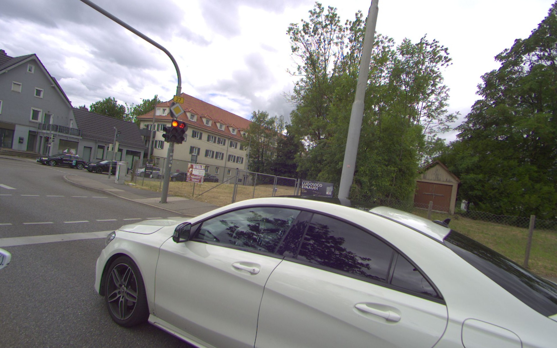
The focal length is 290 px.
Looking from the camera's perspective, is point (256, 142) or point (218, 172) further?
point (218, 172)

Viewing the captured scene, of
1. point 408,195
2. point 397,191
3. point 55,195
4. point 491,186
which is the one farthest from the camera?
point 491,186

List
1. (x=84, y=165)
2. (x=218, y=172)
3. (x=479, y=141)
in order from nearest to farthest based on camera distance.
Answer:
(x=479, y=141) → (x=84, y=165) → (x=218, y=172)

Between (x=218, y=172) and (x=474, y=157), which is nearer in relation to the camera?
(x=474, y=157)

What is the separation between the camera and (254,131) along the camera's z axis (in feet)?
141

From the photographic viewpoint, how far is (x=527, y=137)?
69.7 ft

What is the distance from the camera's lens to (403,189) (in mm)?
13079

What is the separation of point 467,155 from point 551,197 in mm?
5620

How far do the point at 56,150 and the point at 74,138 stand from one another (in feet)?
8.01

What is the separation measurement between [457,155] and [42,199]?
24.5m

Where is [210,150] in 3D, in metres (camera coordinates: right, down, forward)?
(-13.64, -5.83, 56.23)

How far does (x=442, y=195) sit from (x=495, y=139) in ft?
16.8

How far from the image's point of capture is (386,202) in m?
12.2

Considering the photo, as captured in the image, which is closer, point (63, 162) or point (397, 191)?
point (397, 191)

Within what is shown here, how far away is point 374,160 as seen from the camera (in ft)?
35.5

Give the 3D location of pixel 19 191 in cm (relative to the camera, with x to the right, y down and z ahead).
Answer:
(-876, 32, 962)

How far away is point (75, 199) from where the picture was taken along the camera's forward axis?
32.4 feet

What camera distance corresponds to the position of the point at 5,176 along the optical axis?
46.1 feet

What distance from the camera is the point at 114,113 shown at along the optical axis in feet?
159

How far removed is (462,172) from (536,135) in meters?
4.88

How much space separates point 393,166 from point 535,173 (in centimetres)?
1508

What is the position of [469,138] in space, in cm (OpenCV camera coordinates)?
(1482, -325, 2235)

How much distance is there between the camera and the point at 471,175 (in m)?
19.7
